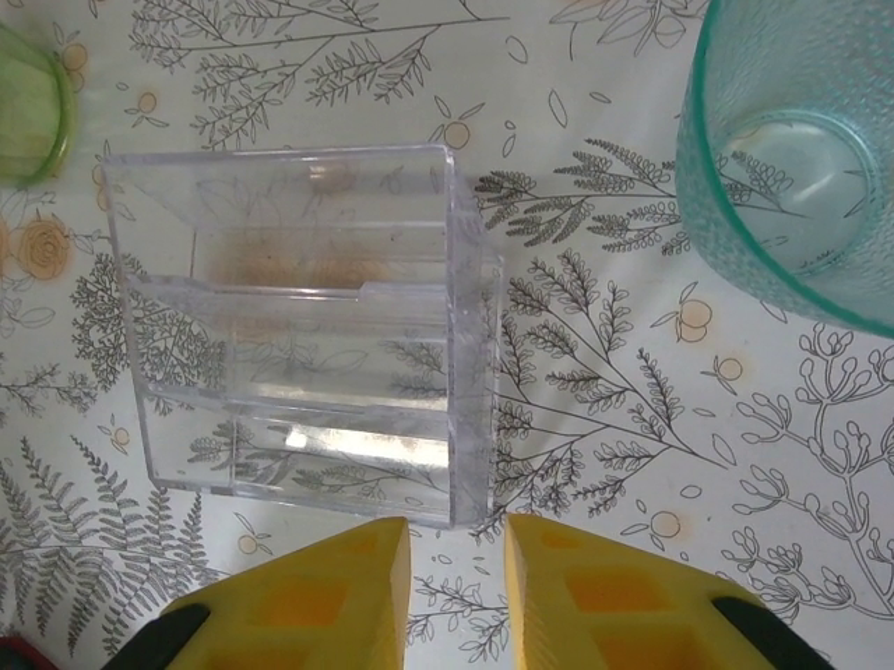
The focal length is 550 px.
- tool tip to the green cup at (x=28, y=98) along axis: 16.0 centimetres.
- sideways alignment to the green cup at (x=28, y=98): Left 16.4 centimetres.
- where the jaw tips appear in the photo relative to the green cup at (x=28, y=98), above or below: Below.
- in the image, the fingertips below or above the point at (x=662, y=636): Above.
